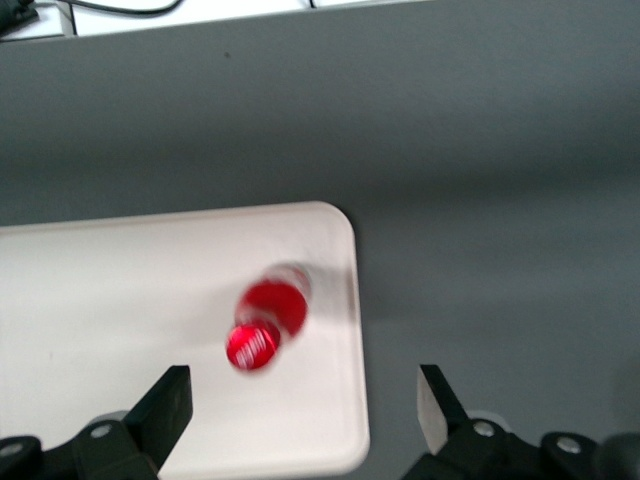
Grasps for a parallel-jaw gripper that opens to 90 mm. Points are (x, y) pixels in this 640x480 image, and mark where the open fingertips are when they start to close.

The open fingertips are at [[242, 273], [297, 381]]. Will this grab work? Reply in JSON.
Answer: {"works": true}

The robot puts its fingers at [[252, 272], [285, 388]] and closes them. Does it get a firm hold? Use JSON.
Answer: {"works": true}

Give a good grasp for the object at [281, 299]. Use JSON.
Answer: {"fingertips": [[225, 302], [306, 339]]}

